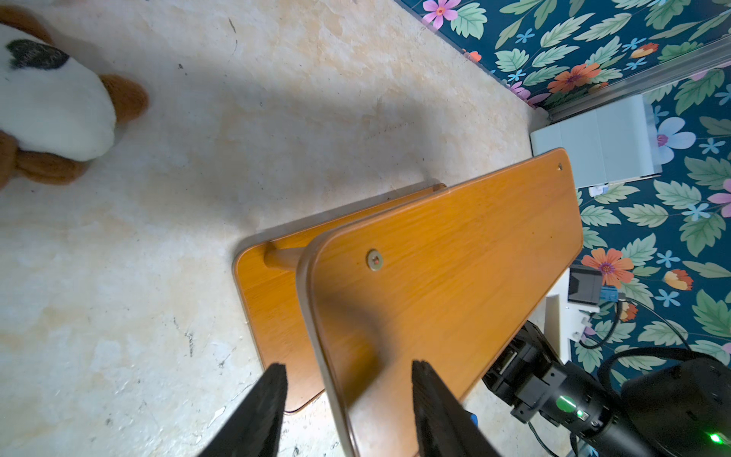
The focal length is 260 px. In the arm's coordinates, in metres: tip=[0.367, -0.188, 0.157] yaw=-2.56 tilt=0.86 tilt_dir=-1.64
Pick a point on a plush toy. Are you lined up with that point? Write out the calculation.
Plush toy: pixel (64, 107)
Where the gripper would land if it went straight down: (354, 374)
Offset right in the image ≈ -0.116 m
Offset up in the image ≈ 0.119 m
Image right, in the arm's axes = (cos(yaw), sin(yaw)) = (cos(-2.56), sin(-2.56)) = (-0.836, -0.549)
Image up, in the arm's axes = (-sin(yaw), cos(yaw)) = (0.549, -0.836)
Move = offset right * image right + offset up * image up = -0.116 * (-0.836, -0.549) + 0.119 * (0.549, -0.836) = (0.162, -0.036) m
New position = tip + move = (0.367, -0.188) + (0.162, -0.036) = (0.529, -0.224) m
Length of the move = sqrt(0.162^2 + (-0.036)^2) = 0.166 m
Lined up (within 0.02 m)? 0.166 >= 0.02, so no
